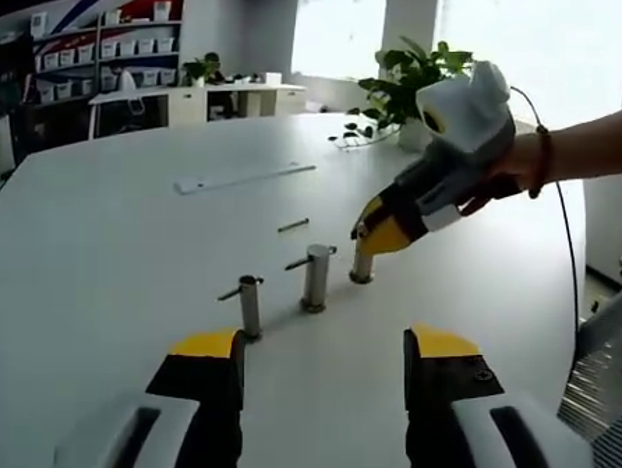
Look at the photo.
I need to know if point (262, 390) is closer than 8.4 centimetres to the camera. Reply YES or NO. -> NO.
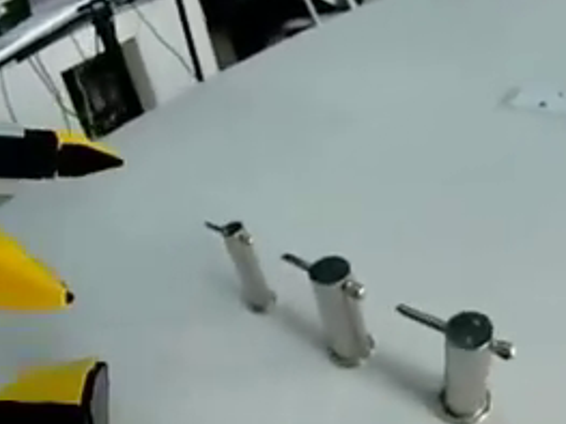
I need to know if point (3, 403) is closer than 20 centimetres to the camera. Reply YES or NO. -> YES.
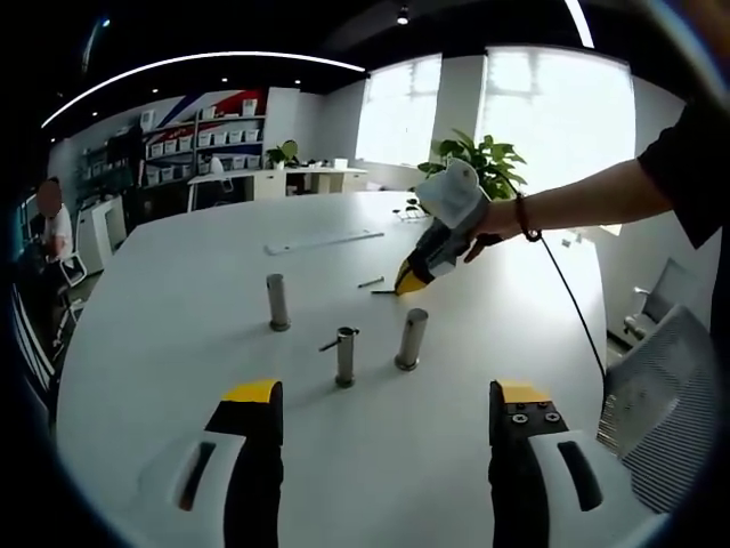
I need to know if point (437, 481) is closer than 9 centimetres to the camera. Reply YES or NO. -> NO.
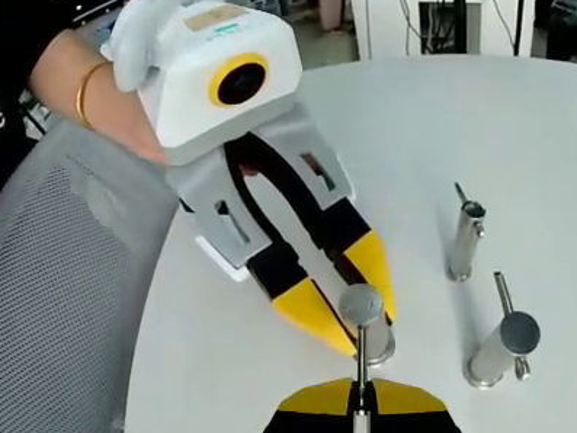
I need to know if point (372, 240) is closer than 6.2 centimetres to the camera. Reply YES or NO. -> NO.
